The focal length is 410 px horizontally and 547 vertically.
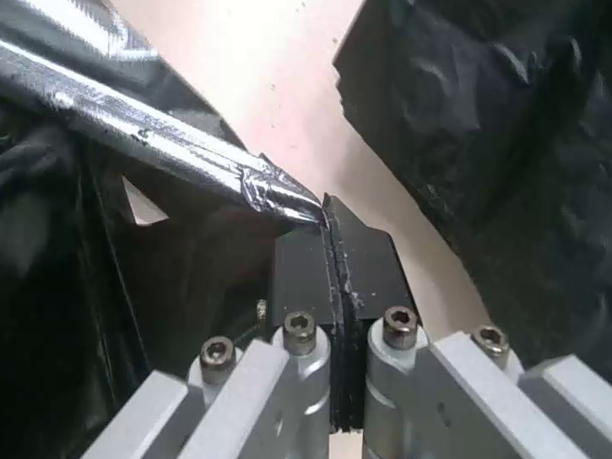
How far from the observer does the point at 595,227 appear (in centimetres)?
21.7

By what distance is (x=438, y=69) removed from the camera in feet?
0.876

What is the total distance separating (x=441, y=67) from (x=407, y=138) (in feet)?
0.134

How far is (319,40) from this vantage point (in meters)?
0.398

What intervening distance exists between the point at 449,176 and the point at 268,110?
0.725 feet

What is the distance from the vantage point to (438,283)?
1.071 feet

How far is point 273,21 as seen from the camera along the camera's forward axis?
1.430ft

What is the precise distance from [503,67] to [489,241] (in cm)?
8.2

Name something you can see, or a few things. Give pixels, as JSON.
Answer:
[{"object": "bag", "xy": [135, 130]}]

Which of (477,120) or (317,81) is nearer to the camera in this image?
(477,120)

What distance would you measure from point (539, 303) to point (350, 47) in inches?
6.57

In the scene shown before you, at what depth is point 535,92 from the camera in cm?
25.6

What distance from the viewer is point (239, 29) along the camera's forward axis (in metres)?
0.469

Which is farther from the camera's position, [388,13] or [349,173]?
[349,173]

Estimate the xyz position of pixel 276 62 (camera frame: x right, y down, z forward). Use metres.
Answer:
(-0.032, -0.133, 0.433)

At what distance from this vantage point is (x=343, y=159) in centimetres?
38.1

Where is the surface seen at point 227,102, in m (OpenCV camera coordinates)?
(-0.093, -0.112, 0.480)
